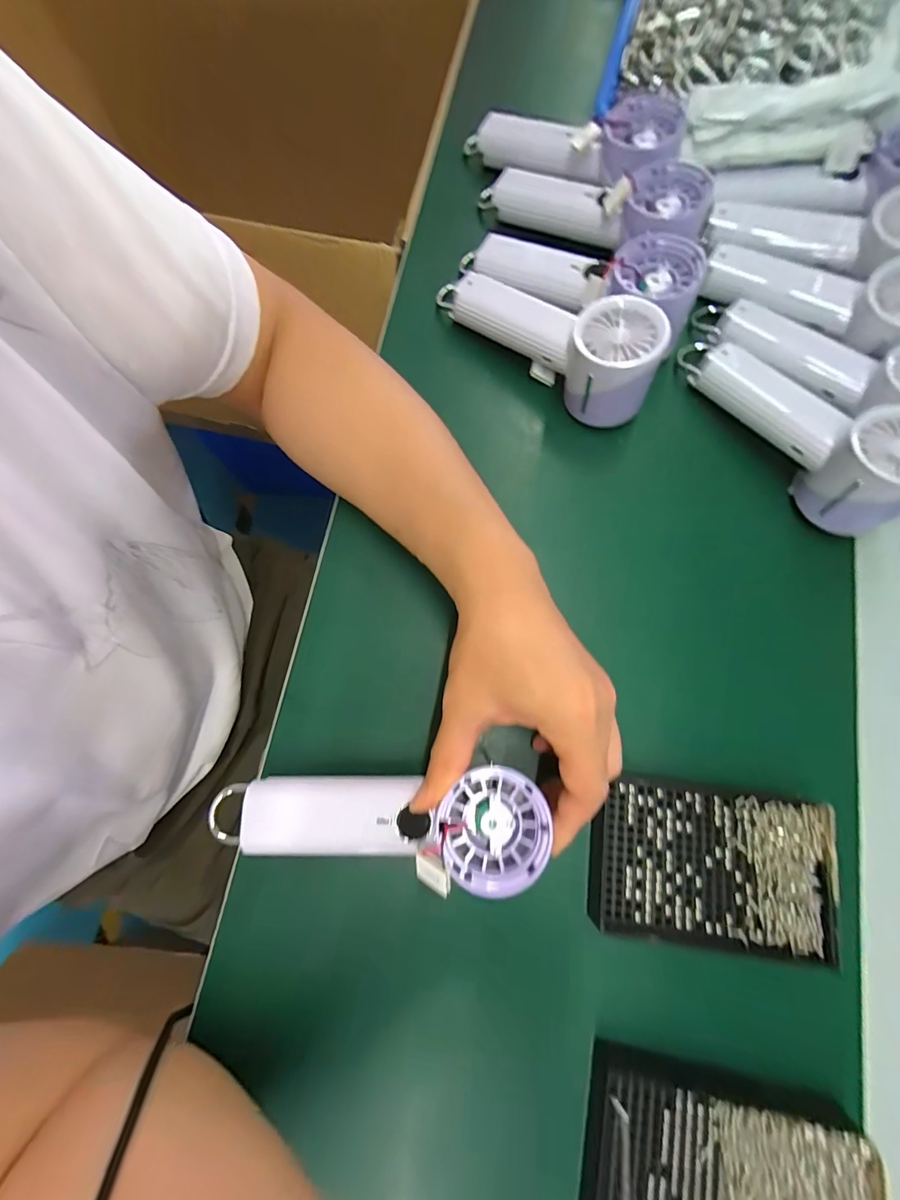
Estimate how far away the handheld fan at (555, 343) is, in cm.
32.9
